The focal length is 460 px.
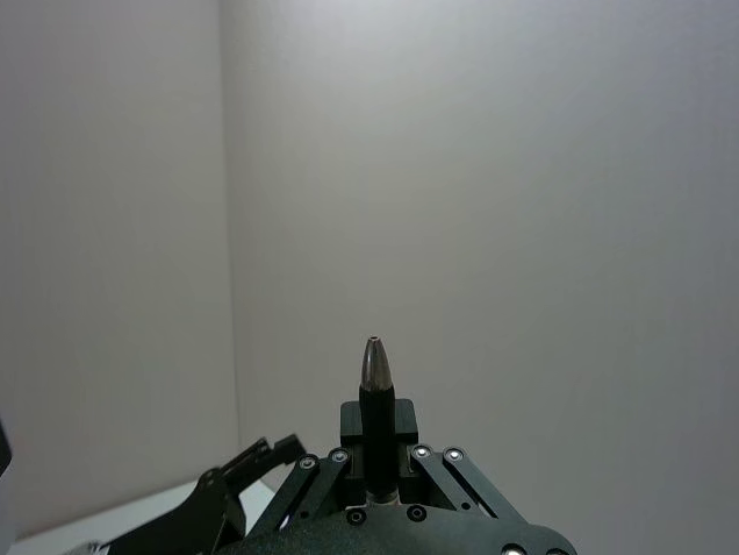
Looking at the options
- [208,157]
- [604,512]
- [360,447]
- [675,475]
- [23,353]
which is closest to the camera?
[360,447]

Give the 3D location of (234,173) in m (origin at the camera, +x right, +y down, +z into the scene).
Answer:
(-0.278, -0.213, 0.936)

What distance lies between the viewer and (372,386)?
0.134 m

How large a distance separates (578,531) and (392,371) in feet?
0.843

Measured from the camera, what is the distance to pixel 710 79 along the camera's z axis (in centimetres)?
29.6

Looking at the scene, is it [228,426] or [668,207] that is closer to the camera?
[668,207]

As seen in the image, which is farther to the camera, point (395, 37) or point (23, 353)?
point (23, 353)

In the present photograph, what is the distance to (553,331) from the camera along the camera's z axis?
1.302 ft

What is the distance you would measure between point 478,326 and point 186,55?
2.710 ft

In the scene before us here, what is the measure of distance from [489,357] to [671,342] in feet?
0.530

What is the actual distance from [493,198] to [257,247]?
0.562 meters

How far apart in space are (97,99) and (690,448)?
0.972 meters

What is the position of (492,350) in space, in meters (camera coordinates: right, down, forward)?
(0.120, 0.072, 0.449)

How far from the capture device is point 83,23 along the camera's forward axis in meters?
0.787

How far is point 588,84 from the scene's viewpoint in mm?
356

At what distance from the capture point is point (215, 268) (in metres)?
0.994

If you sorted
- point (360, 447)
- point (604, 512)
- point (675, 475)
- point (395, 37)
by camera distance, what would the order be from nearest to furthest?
point (360, 447) < point (675, 475) < point (604, 512) < point (395, 37)

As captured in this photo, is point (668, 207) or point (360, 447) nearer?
point (360, 447)

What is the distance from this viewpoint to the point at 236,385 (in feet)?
3.378

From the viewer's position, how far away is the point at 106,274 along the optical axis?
2.757 ft

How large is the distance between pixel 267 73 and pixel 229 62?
0.157 meters

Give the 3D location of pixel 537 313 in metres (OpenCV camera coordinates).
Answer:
(0.149, 0.032, 0.407)

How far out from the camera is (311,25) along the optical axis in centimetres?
66.4
